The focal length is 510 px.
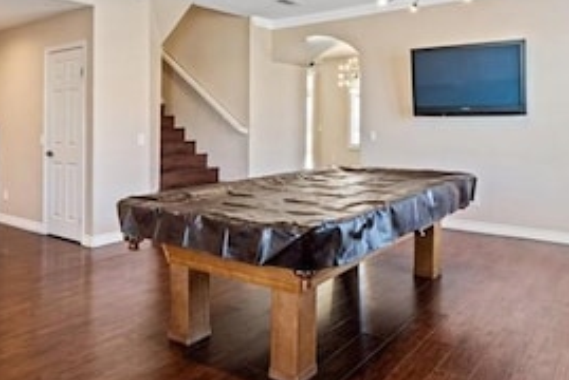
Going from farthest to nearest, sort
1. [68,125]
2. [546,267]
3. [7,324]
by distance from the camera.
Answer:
[68,125] → [546,267] → [7,324]

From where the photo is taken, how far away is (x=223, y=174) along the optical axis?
7.36 metres

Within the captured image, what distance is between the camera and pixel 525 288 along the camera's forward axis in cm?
393

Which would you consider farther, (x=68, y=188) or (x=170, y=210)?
(x=68, y=188)

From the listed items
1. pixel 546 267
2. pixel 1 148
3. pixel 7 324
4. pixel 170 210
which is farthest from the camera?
pixel 1 148

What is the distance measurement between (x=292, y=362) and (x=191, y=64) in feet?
19.1

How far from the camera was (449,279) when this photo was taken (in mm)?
4166

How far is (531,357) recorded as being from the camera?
284 centimetres

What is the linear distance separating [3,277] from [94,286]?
0.85 metres

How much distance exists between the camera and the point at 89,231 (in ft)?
17.5

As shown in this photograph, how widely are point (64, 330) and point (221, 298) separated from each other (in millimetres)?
1036

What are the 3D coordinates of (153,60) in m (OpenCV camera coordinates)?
(-1.47, -1.50, 5.66)

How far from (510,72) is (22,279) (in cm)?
493

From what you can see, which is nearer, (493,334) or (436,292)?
(493,334)

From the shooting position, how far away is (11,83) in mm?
6289

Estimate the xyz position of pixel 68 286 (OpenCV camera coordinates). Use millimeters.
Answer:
(-1642, 694, 4096)

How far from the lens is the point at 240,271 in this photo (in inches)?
108

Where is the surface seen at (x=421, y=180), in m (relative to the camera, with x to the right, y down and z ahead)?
(1.05, -0.10, 3.88)

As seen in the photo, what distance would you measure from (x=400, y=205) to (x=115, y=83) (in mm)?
3586

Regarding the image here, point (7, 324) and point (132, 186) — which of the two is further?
point (132, 186)

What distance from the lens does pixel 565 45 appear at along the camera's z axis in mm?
4916

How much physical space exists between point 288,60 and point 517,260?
13.8 ft

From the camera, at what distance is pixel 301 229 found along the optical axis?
7.57 ft
